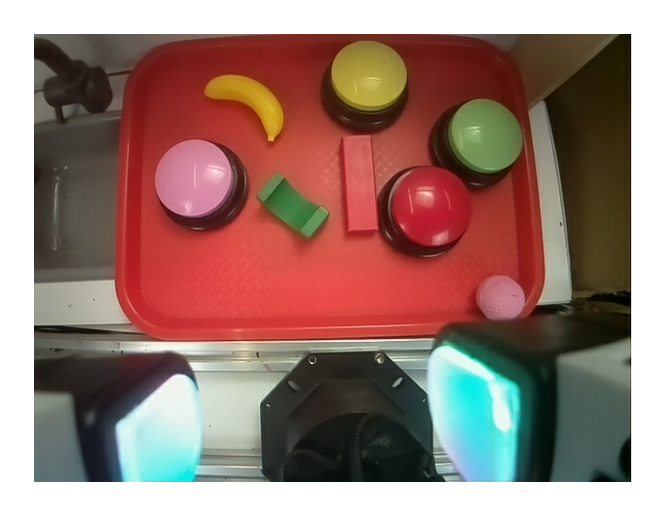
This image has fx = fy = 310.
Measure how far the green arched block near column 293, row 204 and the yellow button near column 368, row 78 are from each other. approx 5.2 inches
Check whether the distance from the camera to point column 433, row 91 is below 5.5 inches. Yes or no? No
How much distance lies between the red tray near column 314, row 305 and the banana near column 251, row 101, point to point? Around 8.1 inches.
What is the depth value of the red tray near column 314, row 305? 11.5 inches.
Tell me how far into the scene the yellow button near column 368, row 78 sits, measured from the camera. It's 10.7 inches away.
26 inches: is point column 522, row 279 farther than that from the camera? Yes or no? No
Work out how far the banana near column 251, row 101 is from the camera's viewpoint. Its depth is about 11.5 inches.
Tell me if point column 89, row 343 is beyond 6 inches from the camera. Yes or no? Yes
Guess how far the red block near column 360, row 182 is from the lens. That's 11.2 inches.
